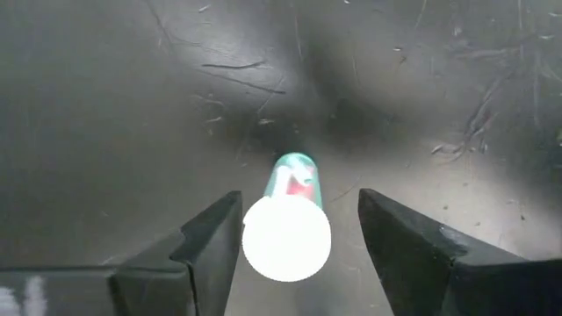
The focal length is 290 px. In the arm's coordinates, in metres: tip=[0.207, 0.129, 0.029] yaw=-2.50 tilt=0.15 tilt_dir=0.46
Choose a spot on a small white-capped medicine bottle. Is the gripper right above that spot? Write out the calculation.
Small white-capped medicine bottle: at (287, 230)
Where the gripper would land: (307, 204)
Error right in the image ≈ -0.005 m
Error up in the image ≈ 0.000 m
Image right, in the arm's axes = (cos(yaw), sin(yaw)) = (cos(-2.50), sin(-2.50)) = (-0.801, -0.598)
Image up, in the arm's axes = (-sin(yaw), cos(yaw)) = (0.598, -0.801)
Move = error right × image right + error up × image up = -0.005 × (-0.801, -0.598) + 0.000 × (0.598, -0.801) = (0.004, 0.003) m
Goal = tip + move = (0.207, 0.129) + (0.004, 0.003) = (0.211, 0.132) m
Distance to move = √(0.004² + 0.003²) = 0.005 m
Lined up (within 0.02 m)? 0.005 < 0.02, so yes
